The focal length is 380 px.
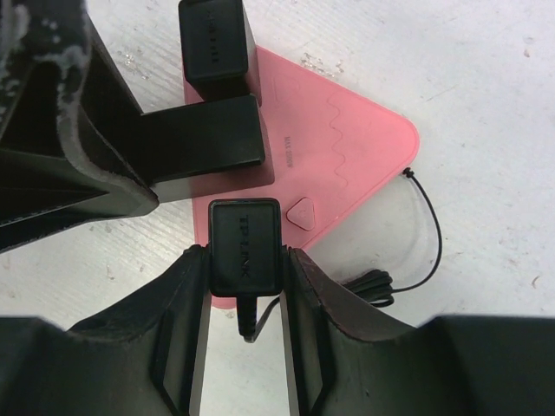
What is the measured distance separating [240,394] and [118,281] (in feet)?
0.362

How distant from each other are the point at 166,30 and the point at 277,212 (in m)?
0.158

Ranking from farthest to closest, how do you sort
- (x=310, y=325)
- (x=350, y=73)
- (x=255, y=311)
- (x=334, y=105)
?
(x=350, y=73)
(x=334, y=105)
(x=255, y=311)
(x=310, y=325)

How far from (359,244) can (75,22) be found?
210mm

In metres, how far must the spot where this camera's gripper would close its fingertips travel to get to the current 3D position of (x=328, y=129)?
0.082

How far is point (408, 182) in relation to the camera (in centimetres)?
23.6

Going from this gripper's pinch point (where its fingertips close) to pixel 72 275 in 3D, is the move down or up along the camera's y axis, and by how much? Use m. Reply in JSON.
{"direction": "down", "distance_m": 0.026}

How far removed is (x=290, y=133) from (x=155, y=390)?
0.486 ft

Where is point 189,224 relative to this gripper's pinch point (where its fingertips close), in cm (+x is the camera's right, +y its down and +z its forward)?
(-4.3, -0.7, 8.7)

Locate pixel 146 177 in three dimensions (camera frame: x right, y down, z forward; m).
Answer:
(-0.053, -0.012, 0.147)

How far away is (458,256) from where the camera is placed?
241 millimetres

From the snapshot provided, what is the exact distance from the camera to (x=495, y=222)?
0.786ft

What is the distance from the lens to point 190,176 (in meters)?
0.149

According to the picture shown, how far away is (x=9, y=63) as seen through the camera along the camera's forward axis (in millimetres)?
50

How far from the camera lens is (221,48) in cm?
14.6

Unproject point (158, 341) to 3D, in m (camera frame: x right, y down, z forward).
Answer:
(-0.022, 0.025, 0.068)

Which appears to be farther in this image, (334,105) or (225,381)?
(225,381)

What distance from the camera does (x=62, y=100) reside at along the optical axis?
0.059m

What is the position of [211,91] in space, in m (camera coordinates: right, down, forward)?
(-0.028, -0.049, 0.155)

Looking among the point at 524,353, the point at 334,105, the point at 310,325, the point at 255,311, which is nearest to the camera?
the point at 524,353

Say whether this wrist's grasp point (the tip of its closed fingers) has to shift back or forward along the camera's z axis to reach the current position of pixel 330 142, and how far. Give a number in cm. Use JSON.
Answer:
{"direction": "forward", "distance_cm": 4.4}

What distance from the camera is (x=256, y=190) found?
0.194 meters

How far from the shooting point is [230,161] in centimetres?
14.7

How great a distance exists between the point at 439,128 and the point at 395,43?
0.057 metres

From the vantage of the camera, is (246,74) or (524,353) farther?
(246,74)

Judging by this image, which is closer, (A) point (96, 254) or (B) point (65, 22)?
(B) point (65, 22)

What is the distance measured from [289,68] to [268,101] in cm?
1.9
